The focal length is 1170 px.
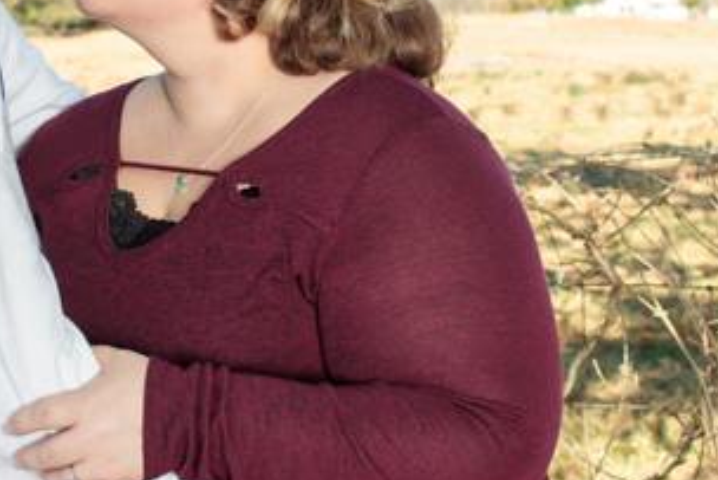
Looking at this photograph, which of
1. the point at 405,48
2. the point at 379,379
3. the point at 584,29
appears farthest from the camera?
the point at 584,29

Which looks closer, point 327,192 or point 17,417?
point 17,417

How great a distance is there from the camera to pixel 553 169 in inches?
130

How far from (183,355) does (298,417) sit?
24 centimetres

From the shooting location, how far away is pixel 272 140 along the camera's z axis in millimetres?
1631

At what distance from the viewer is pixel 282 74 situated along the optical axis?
1786 mm

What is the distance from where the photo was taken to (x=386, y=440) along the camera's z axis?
1441mm

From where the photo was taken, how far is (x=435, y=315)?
4.89 ft

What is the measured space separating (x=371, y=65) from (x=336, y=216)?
12.0 inches

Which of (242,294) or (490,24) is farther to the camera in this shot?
(490,24)

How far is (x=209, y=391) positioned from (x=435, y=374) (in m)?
0.29

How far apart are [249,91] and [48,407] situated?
2.21 feet

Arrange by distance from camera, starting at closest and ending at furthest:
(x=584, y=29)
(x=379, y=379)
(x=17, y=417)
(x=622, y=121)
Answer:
1. (x=17, y=417)
2. (x=379, y=379)
3. (x=622, y=121)
4. (x=584, y=29)

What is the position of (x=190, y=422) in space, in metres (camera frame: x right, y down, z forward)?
(-0.20, 0.21, 1.38)

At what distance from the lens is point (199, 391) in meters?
1.40

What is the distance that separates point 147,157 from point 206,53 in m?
0.19

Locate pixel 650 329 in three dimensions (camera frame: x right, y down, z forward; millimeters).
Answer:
(1768, 532, 7447)

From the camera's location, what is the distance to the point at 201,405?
4.57 ft

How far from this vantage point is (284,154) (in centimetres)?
161

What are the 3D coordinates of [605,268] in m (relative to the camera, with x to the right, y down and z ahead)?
(0.63, 0.07, 3.09)

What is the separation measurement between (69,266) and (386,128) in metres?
0.51

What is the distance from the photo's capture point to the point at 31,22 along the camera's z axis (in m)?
36.7

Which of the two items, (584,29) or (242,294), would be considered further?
(584,29)
